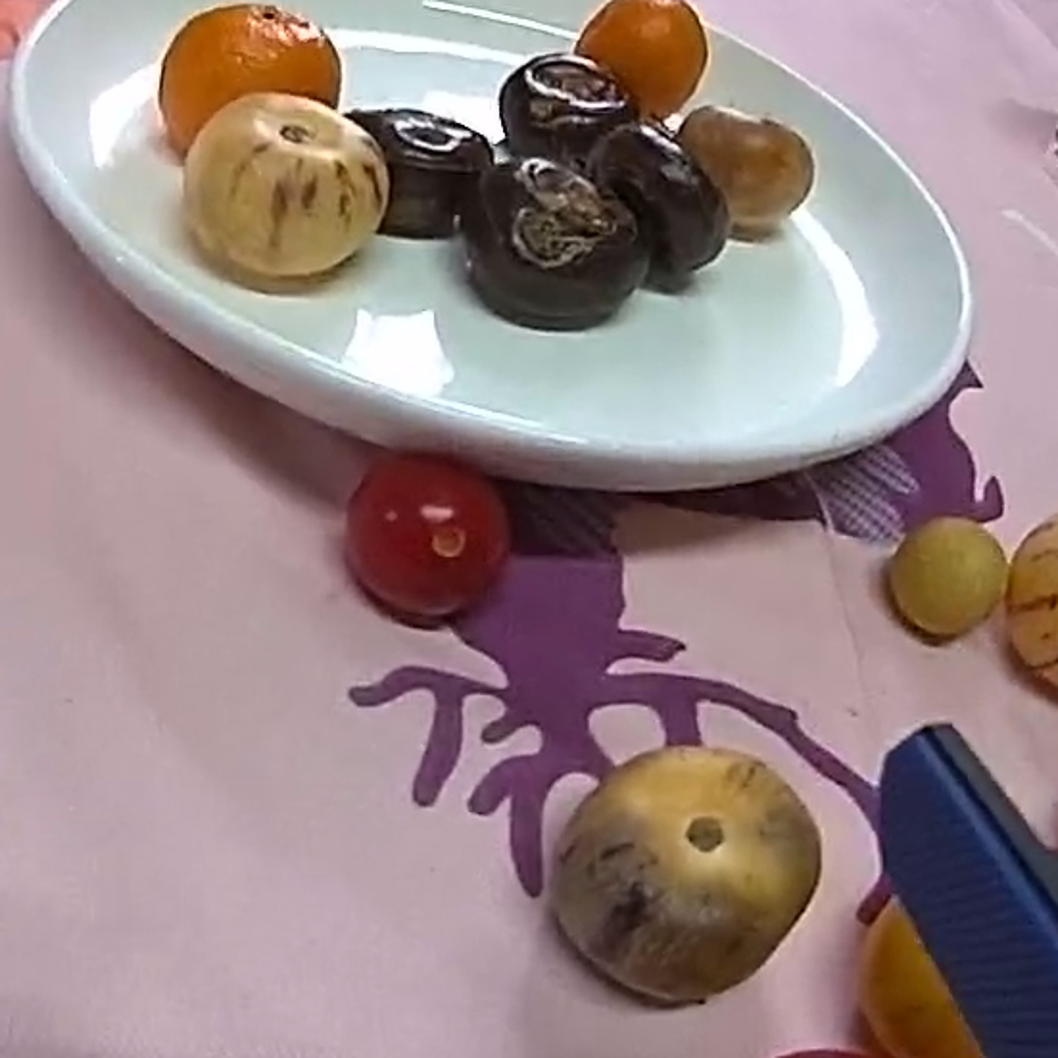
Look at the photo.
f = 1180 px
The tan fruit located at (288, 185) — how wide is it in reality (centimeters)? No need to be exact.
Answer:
4 cm
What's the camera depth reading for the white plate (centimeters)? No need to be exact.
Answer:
30 cm
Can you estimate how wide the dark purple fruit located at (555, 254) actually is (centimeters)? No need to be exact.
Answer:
4 cm
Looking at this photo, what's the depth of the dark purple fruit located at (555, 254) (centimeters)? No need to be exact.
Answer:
26 cm
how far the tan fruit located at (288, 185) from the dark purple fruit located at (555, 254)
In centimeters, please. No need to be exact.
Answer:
6 cm
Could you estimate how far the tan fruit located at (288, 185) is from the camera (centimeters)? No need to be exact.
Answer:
24 cm
